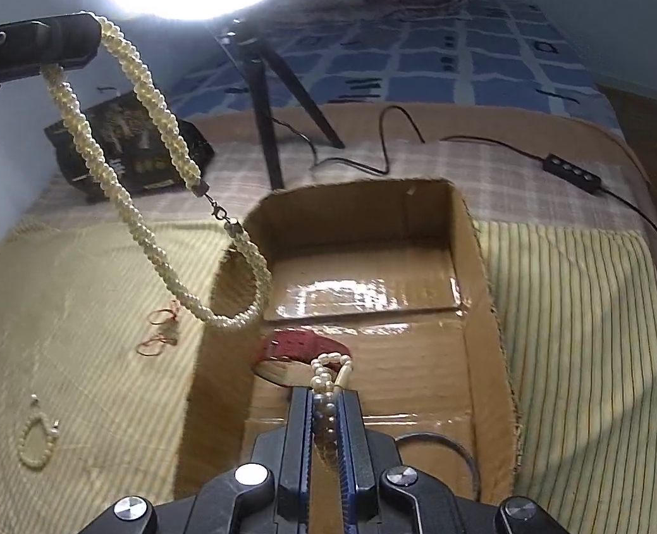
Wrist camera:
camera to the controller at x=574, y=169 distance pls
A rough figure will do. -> 36 cm
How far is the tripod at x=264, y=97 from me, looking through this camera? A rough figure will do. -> 39 cm
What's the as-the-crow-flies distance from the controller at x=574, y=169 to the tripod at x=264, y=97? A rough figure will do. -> 35 cm
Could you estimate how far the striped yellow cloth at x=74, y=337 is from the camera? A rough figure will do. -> 35 cm
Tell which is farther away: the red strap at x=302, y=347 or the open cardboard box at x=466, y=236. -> the open cardboard box
